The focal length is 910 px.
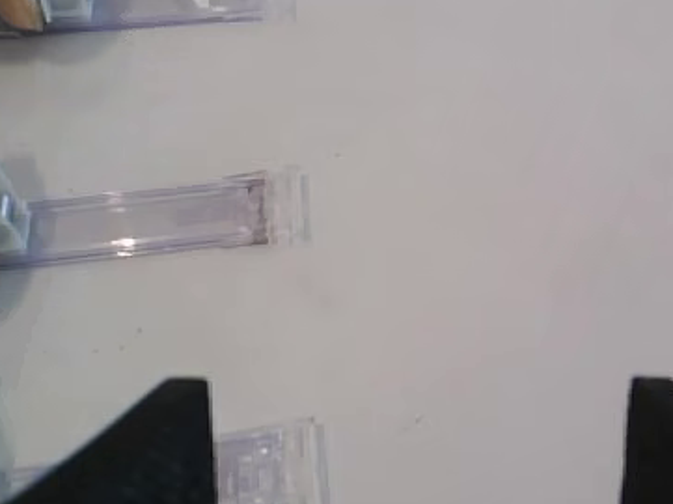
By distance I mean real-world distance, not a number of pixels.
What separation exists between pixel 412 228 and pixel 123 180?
0.119 m

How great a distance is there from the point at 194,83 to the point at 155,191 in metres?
0.065

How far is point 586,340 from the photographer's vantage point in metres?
0.325

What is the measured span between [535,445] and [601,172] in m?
0.131

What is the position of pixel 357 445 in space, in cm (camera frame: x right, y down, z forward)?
(0.7, 6.4, 30.4)

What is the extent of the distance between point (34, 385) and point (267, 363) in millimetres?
78

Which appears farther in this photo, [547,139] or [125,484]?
[547,139]

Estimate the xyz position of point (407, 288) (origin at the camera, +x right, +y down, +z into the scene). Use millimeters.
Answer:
(27, 14, 340)

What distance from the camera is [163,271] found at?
1.143 ft

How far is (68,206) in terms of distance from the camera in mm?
369

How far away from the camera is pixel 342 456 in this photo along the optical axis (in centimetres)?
30.2

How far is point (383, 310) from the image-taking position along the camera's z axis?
1.098 ft

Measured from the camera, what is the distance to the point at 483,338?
1.070ft

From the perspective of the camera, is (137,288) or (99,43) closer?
(137,288)

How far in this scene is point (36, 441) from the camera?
1.015 ft

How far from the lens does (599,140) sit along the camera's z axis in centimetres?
38.6

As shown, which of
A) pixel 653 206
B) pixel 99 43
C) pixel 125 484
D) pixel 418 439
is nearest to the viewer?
pixel 125 484

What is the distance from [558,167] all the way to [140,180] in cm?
17.2

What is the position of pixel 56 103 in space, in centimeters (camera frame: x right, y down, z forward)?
(-11.9, -6.3, 40.4)

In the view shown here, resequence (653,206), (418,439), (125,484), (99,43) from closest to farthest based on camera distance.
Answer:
(125,484) → (418,439) → (653,206) → (99,43)

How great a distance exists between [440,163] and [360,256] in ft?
0.197

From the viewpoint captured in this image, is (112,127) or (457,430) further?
(112,127)

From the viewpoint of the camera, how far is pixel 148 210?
1.204 feet
